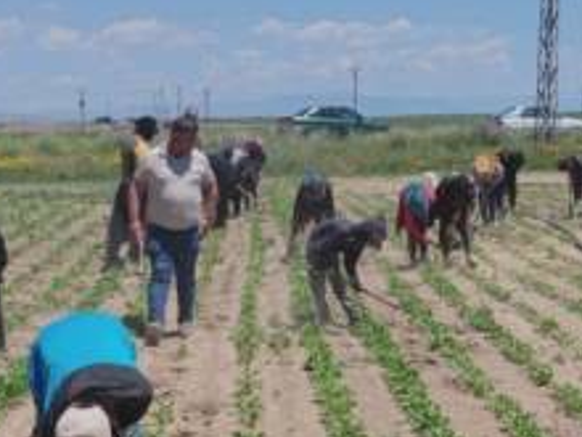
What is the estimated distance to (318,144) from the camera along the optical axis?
4634cm

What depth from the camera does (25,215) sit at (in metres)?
25.6

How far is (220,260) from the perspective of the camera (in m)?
17.9

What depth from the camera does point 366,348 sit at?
37.4 feet

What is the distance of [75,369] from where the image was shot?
17.1ft

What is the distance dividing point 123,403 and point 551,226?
17550 mm

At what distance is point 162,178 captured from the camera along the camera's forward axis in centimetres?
1089

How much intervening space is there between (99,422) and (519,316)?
8767 mm

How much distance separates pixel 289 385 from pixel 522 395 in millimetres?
1680

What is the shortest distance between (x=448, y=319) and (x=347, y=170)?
27.6 metres

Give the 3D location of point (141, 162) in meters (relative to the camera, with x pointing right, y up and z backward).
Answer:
(-1.23, 0.45, -11.17)

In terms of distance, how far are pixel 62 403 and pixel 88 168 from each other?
3691 centimetres

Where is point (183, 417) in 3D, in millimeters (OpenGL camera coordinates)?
(-716, -1326, -9038)

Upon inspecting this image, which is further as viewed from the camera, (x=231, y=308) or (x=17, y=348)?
(x=231, y=308)

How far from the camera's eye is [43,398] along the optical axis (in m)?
5.41

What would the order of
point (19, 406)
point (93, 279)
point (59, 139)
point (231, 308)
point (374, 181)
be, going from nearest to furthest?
point (19, 406)
point (231, 308)
point (93, 279)
point (374, 181)
point (59, 139)

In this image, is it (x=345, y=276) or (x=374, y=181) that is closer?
(x=345, y=276)

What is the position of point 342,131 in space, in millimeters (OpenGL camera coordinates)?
(1914, 3258, -51740)

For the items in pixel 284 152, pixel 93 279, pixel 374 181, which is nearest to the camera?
pixel 93 279

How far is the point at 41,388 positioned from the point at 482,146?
130 feet

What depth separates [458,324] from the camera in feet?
41.5

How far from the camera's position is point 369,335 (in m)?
11.8

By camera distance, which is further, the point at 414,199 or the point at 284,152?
the point at 284,152
